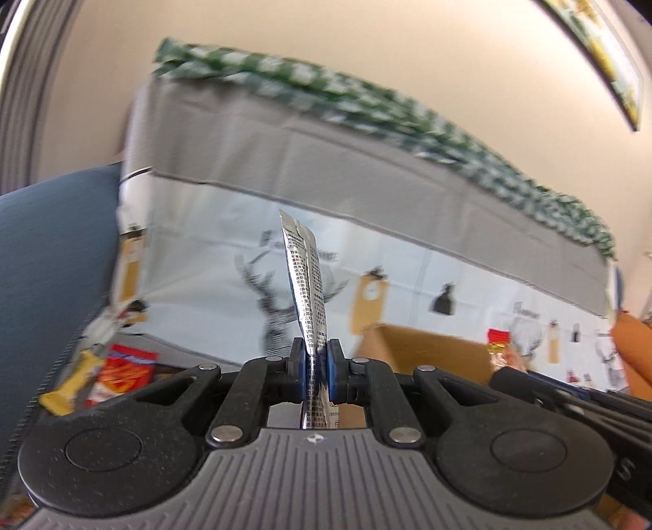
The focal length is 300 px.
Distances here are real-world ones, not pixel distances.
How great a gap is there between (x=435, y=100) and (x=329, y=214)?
466mm

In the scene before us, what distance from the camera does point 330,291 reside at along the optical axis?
52.9 centimetres

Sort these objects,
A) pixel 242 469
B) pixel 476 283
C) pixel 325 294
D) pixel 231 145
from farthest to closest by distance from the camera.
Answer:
pixel 476 283, pixel 325 294, pixel 231 145, pixel 242 469

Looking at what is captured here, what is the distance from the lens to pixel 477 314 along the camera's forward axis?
1.993 ft

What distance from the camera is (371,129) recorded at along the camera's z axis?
0.499 metres

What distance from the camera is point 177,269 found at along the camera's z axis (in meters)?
0.459

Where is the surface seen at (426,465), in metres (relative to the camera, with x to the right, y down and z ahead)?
(0.022, 0.038, 0.049)

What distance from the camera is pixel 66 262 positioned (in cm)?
23.2

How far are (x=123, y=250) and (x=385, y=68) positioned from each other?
2.248 ft

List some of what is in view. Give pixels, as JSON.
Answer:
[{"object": "silver printed sachet", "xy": [307, 281]}]

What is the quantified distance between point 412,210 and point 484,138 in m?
0.420

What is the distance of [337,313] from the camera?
1.748 ft

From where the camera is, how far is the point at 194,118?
43.3 cm

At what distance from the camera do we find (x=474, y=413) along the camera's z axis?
0.206 ft

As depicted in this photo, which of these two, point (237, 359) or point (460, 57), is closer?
point (237, 359)

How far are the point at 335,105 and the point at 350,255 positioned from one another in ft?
0.881

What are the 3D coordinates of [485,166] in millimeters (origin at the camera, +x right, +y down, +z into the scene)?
(377, -237, 573)

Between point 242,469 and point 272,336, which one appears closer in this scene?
point 242,469
